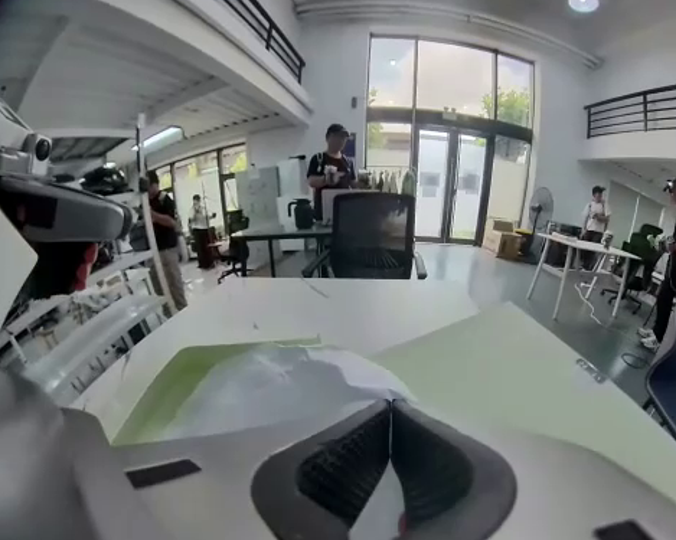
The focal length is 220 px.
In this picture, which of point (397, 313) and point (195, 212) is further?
point (195, 212)

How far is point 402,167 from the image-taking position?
4483 millimetres

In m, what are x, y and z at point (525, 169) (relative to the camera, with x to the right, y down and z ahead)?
(4.315, -2.629, 3.864)

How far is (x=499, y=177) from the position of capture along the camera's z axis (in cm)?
411.9

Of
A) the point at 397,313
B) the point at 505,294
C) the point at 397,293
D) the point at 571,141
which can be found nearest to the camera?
the point at 397,313

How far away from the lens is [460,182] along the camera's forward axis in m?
4.387

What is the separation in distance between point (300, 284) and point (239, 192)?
489.9 centimetres

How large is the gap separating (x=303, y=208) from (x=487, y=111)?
16.495ft

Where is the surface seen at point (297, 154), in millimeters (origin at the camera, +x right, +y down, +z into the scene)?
(-956, -2524, 4720)

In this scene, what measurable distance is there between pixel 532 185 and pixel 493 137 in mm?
1441

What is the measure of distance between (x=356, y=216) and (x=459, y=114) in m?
4.606

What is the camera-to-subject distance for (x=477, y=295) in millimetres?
2365

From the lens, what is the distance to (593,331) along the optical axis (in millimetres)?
1280

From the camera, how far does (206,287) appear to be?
3.648m

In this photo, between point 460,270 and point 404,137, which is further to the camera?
point 404,137

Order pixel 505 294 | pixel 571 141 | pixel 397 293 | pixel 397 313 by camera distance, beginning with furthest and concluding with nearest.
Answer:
pixel 571 141 > pixel 505 294 > pixel 397 293 > pixel 397 313

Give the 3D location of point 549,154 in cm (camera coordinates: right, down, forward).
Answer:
(458.6, -287.3, 327.4)

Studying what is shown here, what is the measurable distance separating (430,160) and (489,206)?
1810 millimetres

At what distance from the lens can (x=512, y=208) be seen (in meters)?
4.231

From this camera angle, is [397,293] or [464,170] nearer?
[397,293]

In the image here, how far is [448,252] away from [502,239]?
1.210 m

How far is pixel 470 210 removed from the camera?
14.875 ft

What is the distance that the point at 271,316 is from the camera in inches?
19.56
